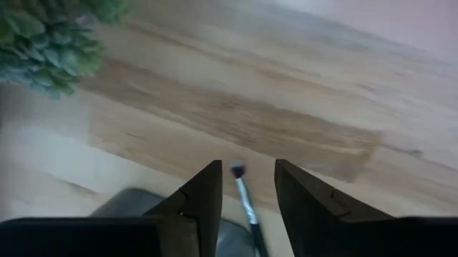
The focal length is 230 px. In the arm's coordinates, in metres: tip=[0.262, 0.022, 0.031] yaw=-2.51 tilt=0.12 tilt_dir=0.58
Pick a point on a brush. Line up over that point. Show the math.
Brush: pixel (237, 166)
Spot straight below the gripper: (254, 135)
Offset right in the picture ~ -0.011 m
Offset up in the picture ~ -0.025 m
Picture right, in the arm's axes = (cos(yaw), sin(yaw)) = (cos(-2.51), sin(-2.51)) = (-0.807, -0.590)
Picture up, in the arm's axes = (-sin(yaw), cos(yaw)) = (0.590, -0.807)
Move = offset right * picture right + offset up * picture up = -0.011 * (-0.807, -0.590) + (-0.025) * (0.590, -0.807) = (-0.006, 0.027) m
Goal = tip + move = (0.262, 0.022) + (-0.006, 0.027) = (0.256, 0.049) m
Distance to move = sqrt((-0.006)**2 + 0.027**2) = 0.028 m
Already lined up (within 0.02 m)? 0.028 >= 0.02, so no
